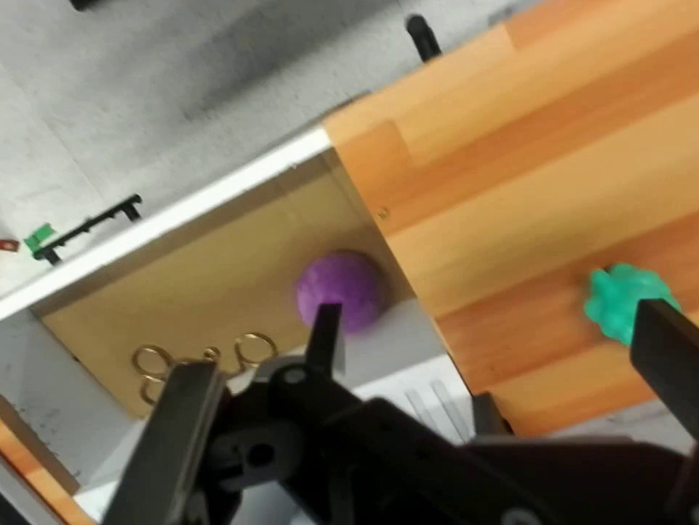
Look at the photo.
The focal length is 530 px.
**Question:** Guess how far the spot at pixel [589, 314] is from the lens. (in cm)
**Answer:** Around 27.9 cm.

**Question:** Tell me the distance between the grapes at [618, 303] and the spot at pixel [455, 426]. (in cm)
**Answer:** Around 14.4 cm.

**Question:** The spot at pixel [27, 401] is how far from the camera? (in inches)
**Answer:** Around 17.5 in.

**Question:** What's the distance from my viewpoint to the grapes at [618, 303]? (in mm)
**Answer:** Around 261 mm.

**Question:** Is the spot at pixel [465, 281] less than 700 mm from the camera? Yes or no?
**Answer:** Yes.

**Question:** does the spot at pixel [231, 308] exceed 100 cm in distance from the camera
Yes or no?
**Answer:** No.

